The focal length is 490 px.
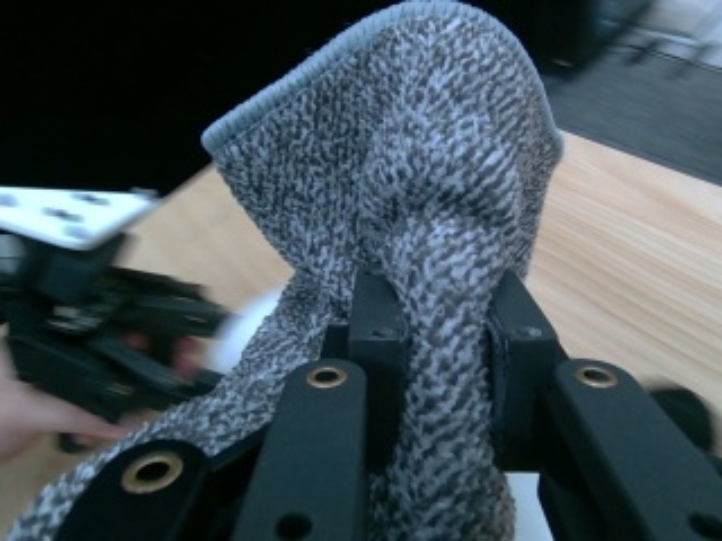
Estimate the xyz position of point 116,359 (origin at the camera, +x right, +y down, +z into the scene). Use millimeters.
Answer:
(-115, 42, 237)

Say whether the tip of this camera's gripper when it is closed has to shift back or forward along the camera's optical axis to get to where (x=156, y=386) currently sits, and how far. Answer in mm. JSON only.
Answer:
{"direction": "forward", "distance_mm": 122}

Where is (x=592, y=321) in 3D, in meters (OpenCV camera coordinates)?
(0.148, 0.032, 0.303)

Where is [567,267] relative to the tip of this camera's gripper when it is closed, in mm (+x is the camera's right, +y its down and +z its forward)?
(127, -11, 219)

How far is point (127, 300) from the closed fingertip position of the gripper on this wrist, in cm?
21.0

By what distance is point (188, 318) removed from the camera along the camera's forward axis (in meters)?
0.28

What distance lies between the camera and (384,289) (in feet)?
0.30

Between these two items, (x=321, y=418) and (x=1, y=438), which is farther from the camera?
(x=1, y=438)

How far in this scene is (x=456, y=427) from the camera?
76 millimetres

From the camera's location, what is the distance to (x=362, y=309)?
0.279 ft

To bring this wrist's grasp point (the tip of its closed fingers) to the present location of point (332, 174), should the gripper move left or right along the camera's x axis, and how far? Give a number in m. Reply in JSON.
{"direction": "left", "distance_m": 0.021}

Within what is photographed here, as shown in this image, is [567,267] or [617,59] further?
[617,59]

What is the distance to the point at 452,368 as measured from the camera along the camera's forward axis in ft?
0.26

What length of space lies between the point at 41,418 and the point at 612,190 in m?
0.39

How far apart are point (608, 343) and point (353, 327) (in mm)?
263

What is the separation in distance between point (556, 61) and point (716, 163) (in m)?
0.57

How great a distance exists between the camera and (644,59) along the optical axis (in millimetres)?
1435

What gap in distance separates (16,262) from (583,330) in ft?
1.01

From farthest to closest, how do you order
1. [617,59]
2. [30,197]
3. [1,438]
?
[617,59]
[1,438]
[30,197]

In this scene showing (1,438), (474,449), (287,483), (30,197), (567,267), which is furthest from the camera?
(567,267)

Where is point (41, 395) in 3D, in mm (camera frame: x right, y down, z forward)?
(-161, 63, 255)

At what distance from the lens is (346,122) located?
97 millimetres

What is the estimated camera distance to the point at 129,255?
46.6cm

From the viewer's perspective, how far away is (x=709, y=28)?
1.44 meters

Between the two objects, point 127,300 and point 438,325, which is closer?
point 438,325

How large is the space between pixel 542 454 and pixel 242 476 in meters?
0.05

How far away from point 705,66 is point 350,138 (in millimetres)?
1697
